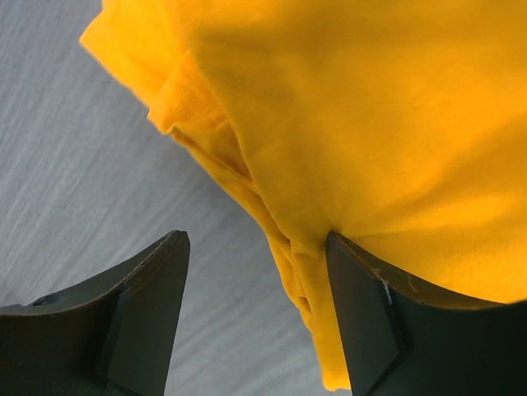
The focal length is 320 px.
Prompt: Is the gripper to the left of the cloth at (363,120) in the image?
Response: Yes

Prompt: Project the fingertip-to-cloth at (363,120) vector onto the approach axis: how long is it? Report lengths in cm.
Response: 3.0 cm

